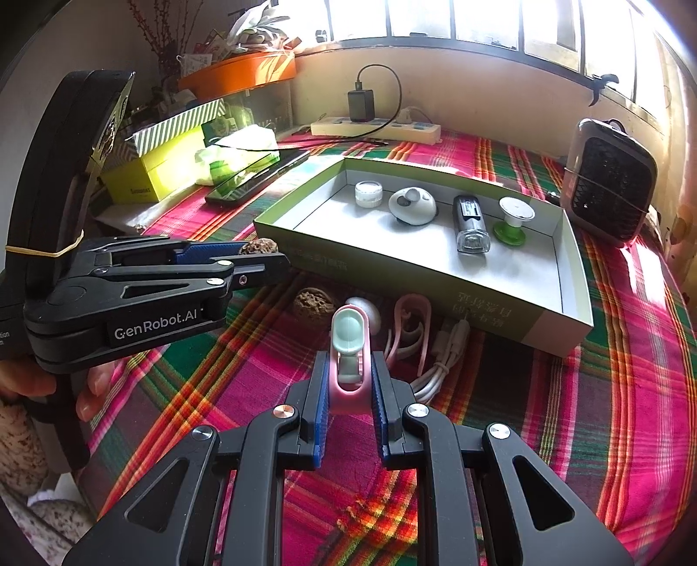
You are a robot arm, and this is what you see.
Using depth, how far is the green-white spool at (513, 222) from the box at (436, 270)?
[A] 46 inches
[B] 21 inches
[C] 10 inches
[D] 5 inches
D
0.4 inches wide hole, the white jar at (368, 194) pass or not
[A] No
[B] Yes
A
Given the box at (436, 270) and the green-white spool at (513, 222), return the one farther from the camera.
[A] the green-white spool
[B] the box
A
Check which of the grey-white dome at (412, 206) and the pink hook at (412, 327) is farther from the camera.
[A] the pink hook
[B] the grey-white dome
B
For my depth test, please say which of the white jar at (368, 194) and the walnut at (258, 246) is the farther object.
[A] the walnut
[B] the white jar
B
